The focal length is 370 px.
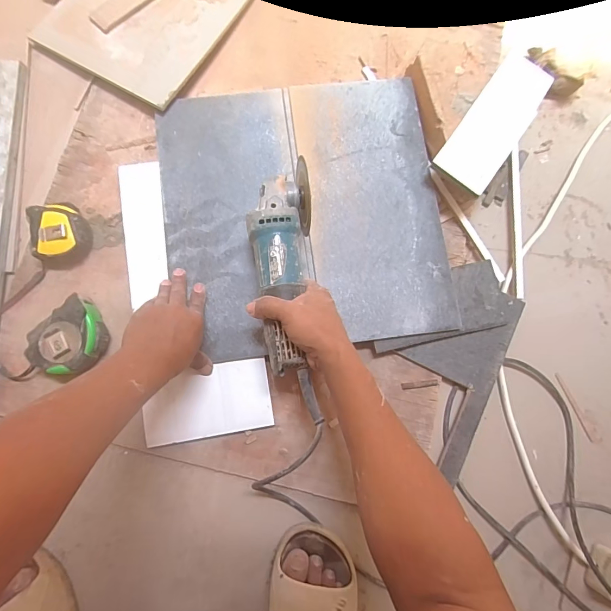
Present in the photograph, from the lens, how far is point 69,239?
49.2 cm

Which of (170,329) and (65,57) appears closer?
(170,329)

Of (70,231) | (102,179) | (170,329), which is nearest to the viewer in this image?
(170,329)

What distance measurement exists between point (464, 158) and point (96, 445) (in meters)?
0.537

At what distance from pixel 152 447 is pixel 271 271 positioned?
282 millimetres

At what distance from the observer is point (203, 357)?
47.9 centimetres

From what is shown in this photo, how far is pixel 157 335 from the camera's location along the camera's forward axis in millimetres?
387

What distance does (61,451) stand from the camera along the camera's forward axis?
0.237 m

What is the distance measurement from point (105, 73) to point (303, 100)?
299 millimetres

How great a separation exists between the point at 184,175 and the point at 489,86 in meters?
0.461

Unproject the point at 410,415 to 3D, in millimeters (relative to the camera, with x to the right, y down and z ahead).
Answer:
(148, 154, 522)

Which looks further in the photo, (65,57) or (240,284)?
(65,57)

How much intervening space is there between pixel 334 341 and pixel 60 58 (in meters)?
0.600

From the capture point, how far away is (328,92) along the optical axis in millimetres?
558

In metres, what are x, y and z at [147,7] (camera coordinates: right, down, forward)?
(-0.242, -0.455, 0.567)

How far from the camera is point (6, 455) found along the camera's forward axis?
0.209m

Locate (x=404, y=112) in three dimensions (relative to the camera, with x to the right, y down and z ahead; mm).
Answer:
(149, -292, 560)

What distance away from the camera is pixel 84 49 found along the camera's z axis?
1.819 feet

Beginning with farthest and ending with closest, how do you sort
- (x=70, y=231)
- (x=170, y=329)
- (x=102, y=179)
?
(x=102, y=179), (x=70, y=231), (x=170, y=329)

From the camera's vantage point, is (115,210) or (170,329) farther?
(115,210)

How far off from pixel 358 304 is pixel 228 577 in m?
0.399

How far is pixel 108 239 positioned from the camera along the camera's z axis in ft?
1.733

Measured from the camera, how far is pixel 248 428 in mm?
495
